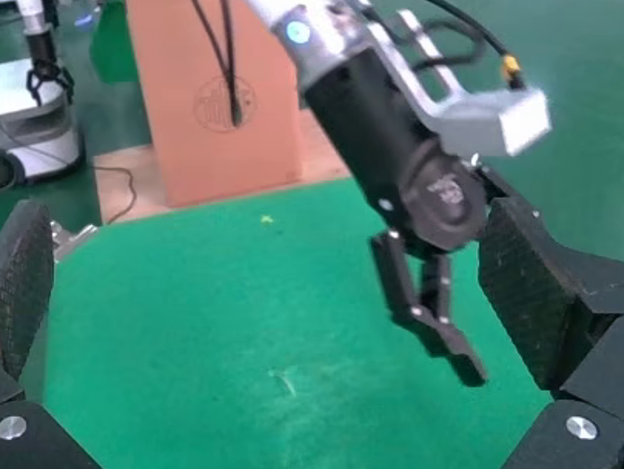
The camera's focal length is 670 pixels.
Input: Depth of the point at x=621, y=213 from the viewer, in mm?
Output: about 1466 millimeters
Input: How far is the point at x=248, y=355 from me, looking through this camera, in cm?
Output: about 64.8 centimeters
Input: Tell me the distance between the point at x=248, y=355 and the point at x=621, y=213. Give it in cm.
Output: about 108.3 centimeters
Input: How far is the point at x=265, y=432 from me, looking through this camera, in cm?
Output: about 58.3 centimeters
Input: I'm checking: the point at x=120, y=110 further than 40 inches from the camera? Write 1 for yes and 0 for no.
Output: 1
